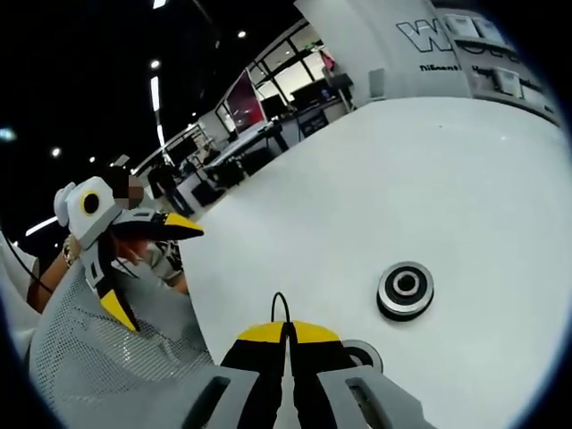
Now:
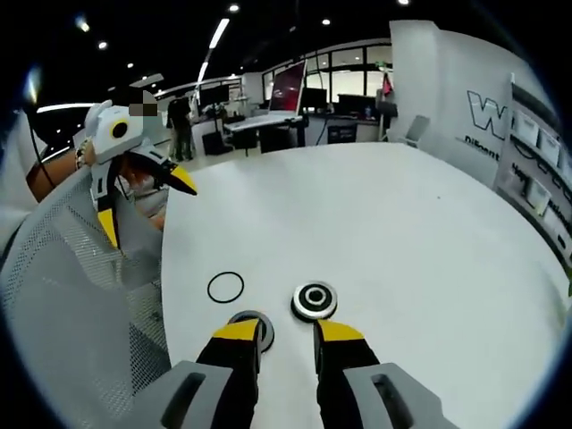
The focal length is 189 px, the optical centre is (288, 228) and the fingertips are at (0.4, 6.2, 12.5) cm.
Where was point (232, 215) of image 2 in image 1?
[254, 242]
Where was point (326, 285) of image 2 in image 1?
[412, 264]
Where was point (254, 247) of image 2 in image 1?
[297, 261]
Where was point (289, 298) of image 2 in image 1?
[373, 300]
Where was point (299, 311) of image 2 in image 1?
[393, 310]
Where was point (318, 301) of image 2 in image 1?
[412, 289]
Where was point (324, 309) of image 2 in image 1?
[423, 296]
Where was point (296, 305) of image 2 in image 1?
[386, 304]
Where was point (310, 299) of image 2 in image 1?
[402, 290]
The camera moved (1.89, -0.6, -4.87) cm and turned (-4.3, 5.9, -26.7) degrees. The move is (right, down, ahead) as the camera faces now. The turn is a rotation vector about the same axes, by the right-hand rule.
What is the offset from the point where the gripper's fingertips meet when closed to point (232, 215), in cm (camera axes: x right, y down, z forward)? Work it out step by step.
Match in image 1: (254, 242)
Lens distortion: small
With the camera's turn undone = (254, 242) rotated by (4.3, -5.9, 26.7) degrees = (235, 207)
Disparity in y = 207 - 215 = -8 px, too small to triangulate
Estimated depth ≈ 31.0 cm
Right of the camera ≈ -9.4 cm
Down from the camera ≈ -2.1 cm
Offset = (right, down, depth) - fingertips = (-9.4, -2.1, 31.0) - (0.4, 6.2, 12.5) = (-9.8, -8.3, 18.5) cm
Between the fingers? no
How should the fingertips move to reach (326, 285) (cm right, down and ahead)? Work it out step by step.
Match in image 1: (412, 264)
Lens distortion: too large to triangulate
Estimated depth ≈ 17.6 cm
Right of the camera ≈ 3.7 cm
Down from the camera ≈ 5.6 cm
Offset = (right, down, depth) - fingertips = (3.7, 5.6, 17.6) - (0.4, 6.2, 12.5) = (3.3, -0.6, 5.1) cm
Between the fingers? no
